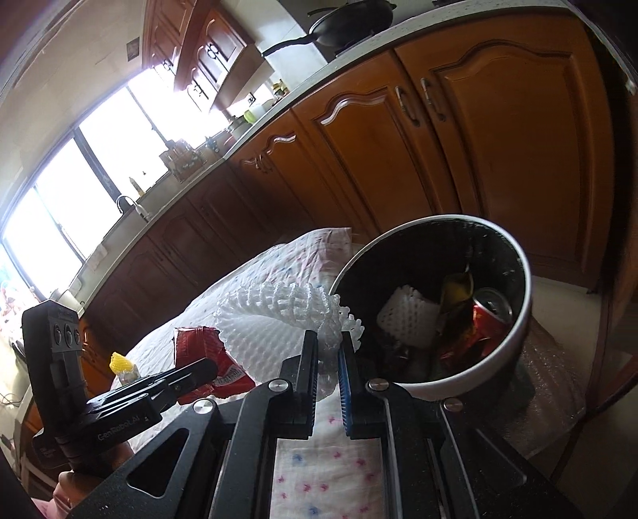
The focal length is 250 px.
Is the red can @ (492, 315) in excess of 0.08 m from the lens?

yes

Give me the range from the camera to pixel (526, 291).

0.134 m

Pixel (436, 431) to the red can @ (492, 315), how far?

0.174 m

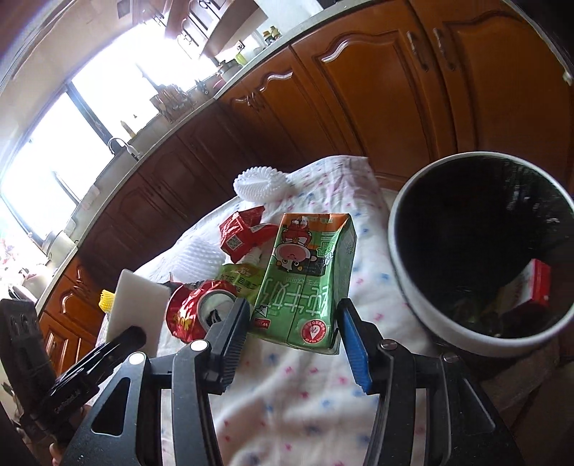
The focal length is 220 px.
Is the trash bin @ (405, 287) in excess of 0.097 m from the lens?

yes

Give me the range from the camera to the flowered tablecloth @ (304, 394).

0.139 m

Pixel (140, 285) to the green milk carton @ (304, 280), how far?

0.144 m

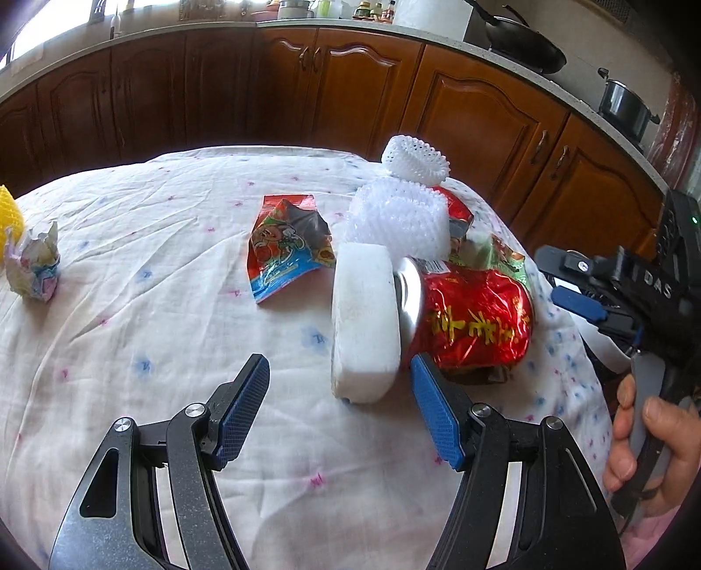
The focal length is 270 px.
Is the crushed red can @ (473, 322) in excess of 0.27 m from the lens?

no

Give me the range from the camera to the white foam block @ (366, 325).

0.118 m

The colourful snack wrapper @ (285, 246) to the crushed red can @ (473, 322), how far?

0.127 m

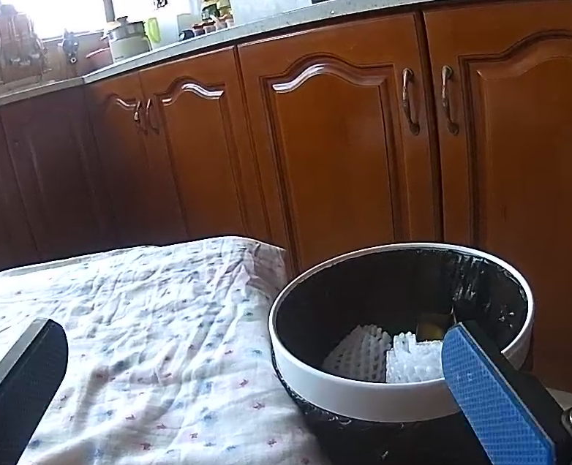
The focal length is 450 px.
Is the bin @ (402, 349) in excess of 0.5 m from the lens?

no

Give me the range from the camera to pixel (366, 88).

0.761 m

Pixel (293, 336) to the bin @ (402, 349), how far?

0.089 m

